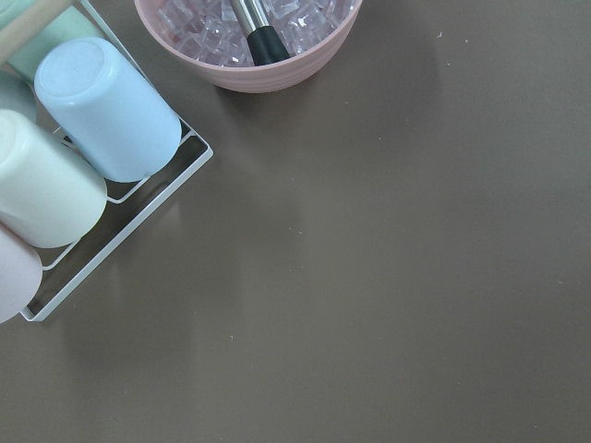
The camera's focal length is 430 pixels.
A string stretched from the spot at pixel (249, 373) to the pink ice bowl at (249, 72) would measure 247 mm.
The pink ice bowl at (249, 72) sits 329 mm from the camera.
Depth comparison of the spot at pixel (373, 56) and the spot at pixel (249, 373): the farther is the spot at pixel (373, 56).
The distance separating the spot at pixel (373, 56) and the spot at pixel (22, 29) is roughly 300 mm.
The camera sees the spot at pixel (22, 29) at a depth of 262 mm.
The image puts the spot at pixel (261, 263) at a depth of 388 mm.
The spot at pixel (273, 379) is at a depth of 364 mm.
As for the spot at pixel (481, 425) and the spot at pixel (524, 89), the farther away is the spot at pixel (524, 89).
